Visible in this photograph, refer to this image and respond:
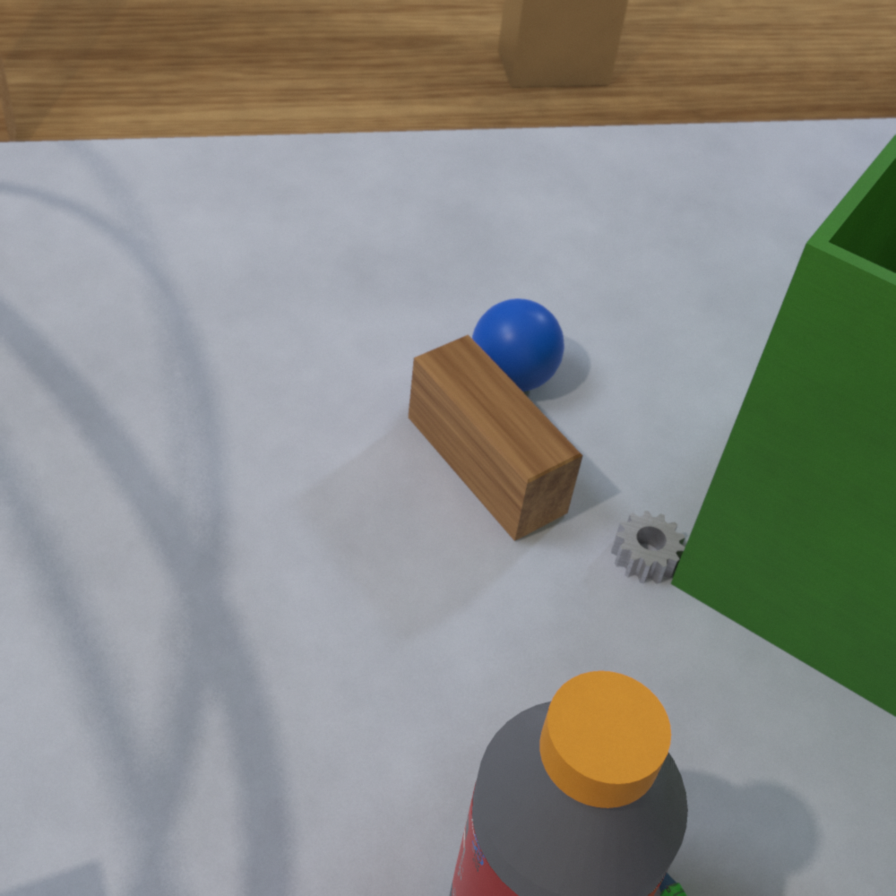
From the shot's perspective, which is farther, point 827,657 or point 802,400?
point 827,657

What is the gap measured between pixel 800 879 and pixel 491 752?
0.143m

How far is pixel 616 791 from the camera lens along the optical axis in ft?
0.944

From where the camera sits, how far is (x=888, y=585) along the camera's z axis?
40.8 centimetres

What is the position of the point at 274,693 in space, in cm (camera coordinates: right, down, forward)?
(-6.1, 8.6, 42.9)

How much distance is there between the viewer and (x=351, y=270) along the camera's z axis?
57.7 centimetres

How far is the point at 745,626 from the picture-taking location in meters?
0.464

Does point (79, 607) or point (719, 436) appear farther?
point (719, 436)

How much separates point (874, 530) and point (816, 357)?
0.220ft

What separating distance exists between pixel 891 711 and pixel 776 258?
0.253m

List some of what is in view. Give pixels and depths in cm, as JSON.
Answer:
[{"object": "ball", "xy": [521, 340], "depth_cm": 50.6}, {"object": "gear", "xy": [642, 556], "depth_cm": 46.8}]

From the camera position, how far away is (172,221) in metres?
0.589

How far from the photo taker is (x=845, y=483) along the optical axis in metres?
0.392

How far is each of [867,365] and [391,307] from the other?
25.5cm

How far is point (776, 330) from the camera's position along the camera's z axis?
1.219 ft

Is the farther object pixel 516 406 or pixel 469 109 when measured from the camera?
pixel 469 109

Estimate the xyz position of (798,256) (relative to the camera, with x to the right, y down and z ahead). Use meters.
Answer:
(0.175, -0.096, 0.614)

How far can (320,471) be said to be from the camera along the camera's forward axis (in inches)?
19.53
